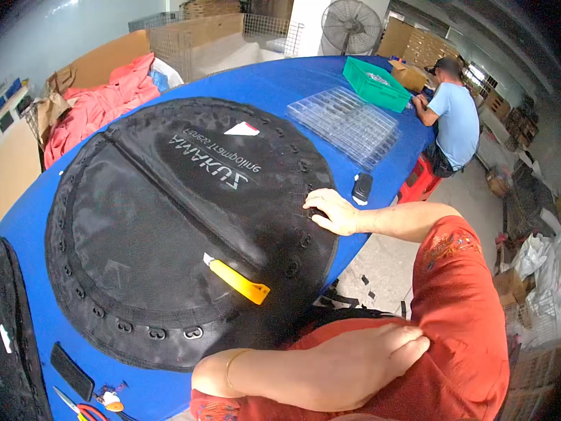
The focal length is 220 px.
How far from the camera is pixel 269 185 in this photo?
557 mm

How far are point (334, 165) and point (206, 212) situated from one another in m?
0.391

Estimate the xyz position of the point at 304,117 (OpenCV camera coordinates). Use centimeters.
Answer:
(8.8, -33.0, 70.7)

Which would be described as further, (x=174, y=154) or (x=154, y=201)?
(x=174, y=154)

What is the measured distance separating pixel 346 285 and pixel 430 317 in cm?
110.4

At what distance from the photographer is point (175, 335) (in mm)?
329

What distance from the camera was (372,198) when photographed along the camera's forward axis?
0.591 metres

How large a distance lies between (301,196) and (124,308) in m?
0.508

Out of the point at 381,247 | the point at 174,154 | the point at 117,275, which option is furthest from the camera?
the point at 381,247

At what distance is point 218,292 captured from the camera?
401 mm

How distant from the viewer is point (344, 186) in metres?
0.594

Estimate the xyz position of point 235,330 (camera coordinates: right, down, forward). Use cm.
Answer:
(-8.8, 23.8, 37.3)

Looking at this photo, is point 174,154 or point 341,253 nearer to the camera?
point 341,253

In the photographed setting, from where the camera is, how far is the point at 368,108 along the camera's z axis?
2.642ft

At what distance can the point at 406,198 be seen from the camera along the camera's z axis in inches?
60.60

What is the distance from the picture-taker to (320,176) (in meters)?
0.603

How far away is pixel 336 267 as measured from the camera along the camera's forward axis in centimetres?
48.1

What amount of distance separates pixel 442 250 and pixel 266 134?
58.8 cm

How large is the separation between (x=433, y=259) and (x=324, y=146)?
494 millimetres

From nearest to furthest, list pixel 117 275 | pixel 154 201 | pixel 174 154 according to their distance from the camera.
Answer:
pixel 117 275
pixel 154 201
pixel 174 154

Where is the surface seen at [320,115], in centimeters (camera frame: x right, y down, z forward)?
(15.0, -34.7, 72.1)

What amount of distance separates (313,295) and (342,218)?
197 millimetres
